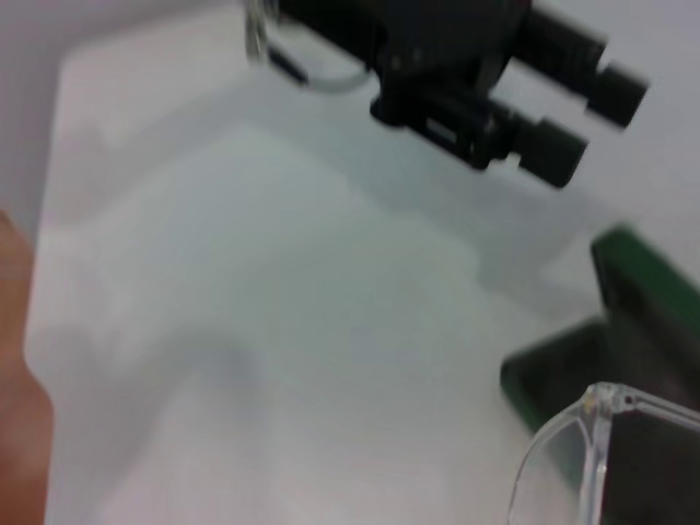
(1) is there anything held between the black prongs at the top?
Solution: no, nothing between them
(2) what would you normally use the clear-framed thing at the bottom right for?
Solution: it looks like a pair of glasses, which you wear to see better or protect your eyes.
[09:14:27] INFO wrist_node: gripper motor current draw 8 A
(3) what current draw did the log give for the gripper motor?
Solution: 8 A
(4) Not the pixel distance, the real one: how far is the case at (641, 291) from point (123, 375) (centimetres)?
Solution: Approximately 27.5 cm
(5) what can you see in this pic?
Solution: there's a white surface, a black mechanical device with prongs, an open dark green case, something clear-framed like glasses, and a blurry brownish shape at the left edge.
